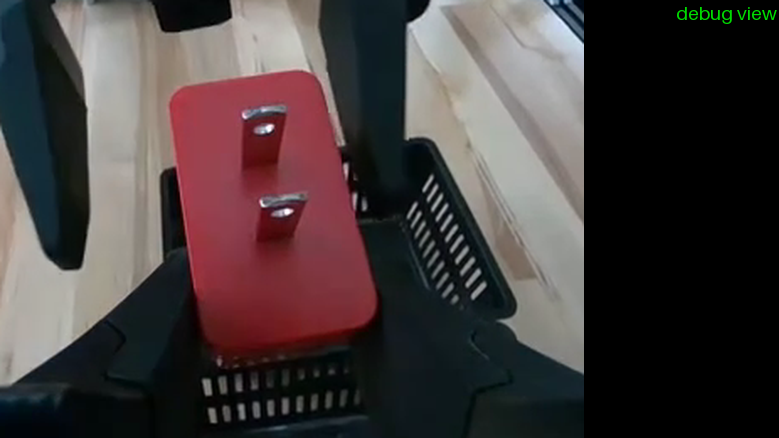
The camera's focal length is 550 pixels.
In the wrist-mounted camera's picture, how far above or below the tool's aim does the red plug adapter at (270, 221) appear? 21 mm up.
